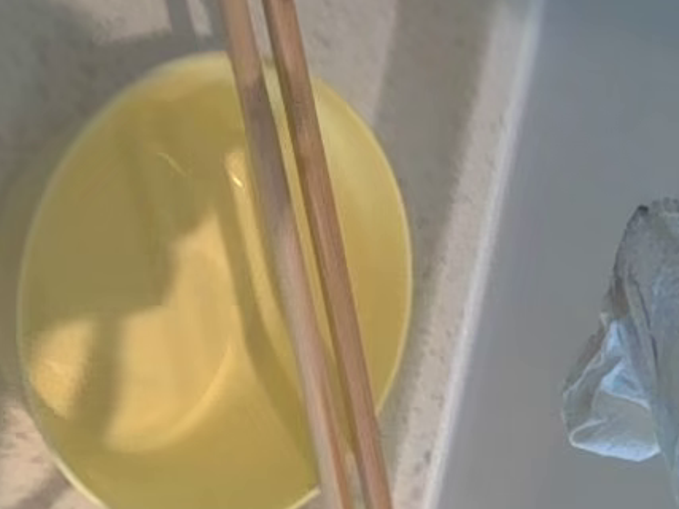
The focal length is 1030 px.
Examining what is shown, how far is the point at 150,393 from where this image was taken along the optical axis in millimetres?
294

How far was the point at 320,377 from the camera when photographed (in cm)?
31.2

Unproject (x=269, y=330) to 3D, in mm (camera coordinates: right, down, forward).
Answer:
(-22, 23, 317)

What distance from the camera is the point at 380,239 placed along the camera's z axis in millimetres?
319

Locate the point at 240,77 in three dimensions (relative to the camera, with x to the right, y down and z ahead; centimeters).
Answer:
(-3.0, -5.2, 30.3)

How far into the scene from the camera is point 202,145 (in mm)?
305

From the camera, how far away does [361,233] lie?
0.318 m

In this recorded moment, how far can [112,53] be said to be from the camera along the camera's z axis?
0.298 meters

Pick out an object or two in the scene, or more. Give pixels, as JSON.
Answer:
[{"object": "bowl", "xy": [175, 331]}]

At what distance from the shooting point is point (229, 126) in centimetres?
30.8

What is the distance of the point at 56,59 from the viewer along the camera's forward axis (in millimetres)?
287
